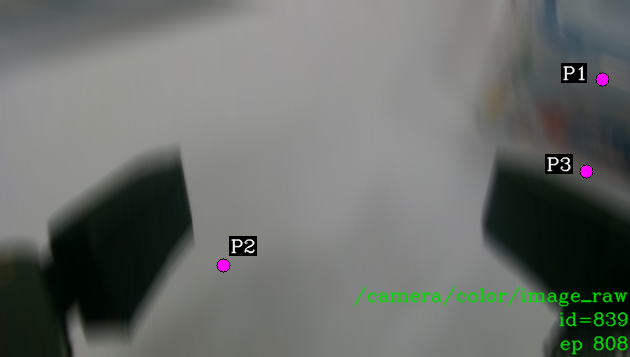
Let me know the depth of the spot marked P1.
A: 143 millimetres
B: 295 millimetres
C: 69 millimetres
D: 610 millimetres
A: 143 millimetres
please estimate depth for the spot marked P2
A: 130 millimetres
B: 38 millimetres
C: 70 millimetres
A: 130 millimetres
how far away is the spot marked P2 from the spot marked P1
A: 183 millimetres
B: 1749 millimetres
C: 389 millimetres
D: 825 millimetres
A: 183 millimetres
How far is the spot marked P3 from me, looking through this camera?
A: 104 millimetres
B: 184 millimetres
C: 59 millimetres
B: 184 millimetres
